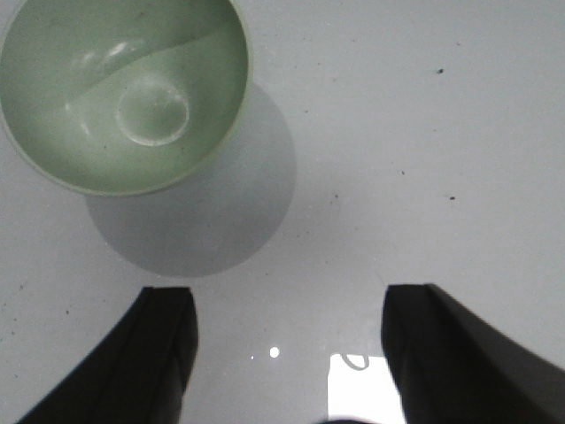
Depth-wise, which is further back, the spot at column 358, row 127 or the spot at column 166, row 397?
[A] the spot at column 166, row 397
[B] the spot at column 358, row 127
B

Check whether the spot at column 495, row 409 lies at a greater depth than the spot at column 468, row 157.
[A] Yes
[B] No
B

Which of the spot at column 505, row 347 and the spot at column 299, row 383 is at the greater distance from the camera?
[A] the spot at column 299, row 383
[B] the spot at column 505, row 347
A

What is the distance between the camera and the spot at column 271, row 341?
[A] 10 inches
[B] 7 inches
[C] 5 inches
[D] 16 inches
A

